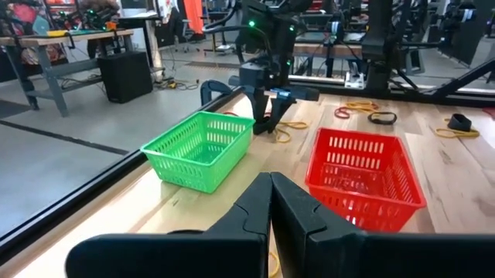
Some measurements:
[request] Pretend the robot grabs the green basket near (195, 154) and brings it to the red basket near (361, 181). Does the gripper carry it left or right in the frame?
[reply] right
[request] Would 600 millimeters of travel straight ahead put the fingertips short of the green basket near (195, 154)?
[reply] no
